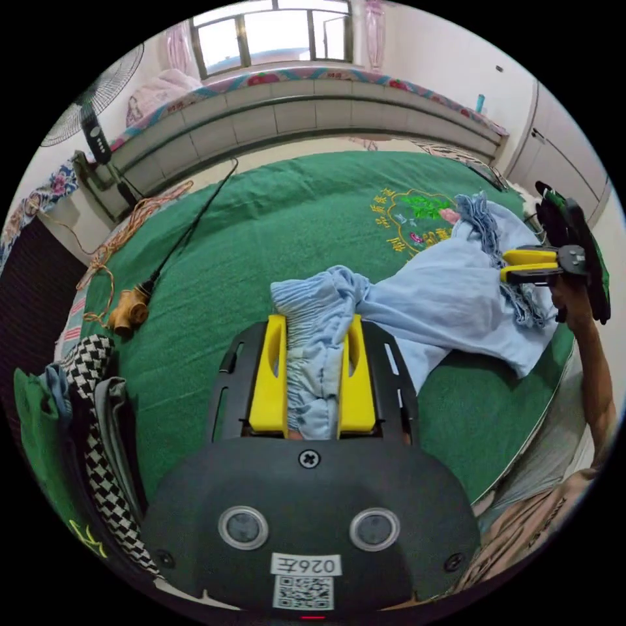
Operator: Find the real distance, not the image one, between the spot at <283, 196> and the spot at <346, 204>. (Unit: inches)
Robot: 5.8 inches
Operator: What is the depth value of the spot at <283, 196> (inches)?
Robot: 14.5 inches
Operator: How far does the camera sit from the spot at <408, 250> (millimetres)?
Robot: 296 millimetres
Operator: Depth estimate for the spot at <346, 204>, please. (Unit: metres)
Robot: 0.355 metres
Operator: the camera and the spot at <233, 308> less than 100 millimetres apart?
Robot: no
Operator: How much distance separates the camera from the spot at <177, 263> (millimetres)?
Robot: 326 millimetres
